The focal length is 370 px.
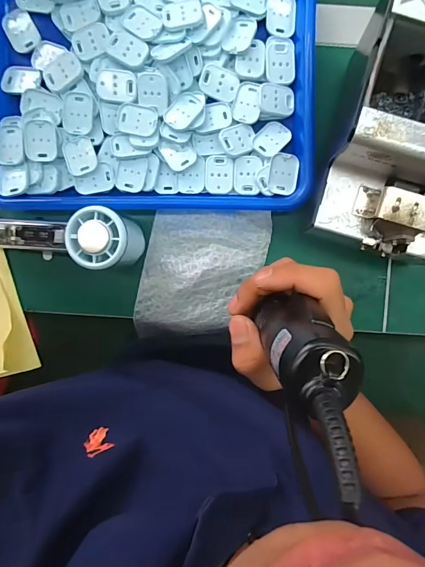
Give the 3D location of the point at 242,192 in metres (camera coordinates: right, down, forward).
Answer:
(0.033, -0.094, 0.380)

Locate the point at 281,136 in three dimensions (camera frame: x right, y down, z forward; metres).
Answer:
(0.073, -0.150, 0.374)

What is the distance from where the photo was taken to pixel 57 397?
11.33 inches

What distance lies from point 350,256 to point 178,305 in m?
0.193

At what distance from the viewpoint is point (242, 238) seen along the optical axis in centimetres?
38.9

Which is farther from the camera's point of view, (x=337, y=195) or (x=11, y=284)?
(x=11, y=284)

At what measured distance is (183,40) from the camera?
14.39 inches

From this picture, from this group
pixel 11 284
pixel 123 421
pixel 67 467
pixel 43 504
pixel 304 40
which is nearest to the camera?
pixel 43 504

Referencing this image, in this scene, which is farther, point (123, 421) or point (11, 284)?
point (11, 284)

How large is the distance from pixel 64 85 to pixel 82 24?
2.40 inches

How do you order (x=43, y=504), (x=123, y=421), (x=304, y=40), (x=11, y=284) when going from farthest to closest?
(x=11, y=284) > (x=304, y=40) > (x=123, y=421) > (x=43, y=504)

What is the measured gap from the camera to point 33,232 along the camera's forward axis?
0.373m

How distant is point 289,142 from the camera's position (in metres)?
0.375

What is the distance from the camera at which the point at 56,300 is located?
0.446 m

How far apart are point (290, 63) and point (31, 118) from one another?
0.258m

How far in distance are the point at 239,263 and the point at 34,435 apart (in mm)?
233

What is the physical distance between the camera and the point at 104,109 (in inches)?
14.90

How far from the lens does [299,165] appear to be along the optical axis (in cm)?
36.5

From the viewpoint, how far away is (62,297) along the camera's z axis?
1.479 ft

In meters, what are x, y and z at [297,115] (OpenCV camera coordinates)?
(0.088, -0.171, 0.369)

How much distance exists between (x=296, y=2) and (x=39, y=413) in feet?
1.411

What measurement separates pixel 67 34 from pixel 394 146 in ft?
1.090

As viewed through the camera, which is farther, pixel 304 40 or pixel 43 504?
pixel 304 40
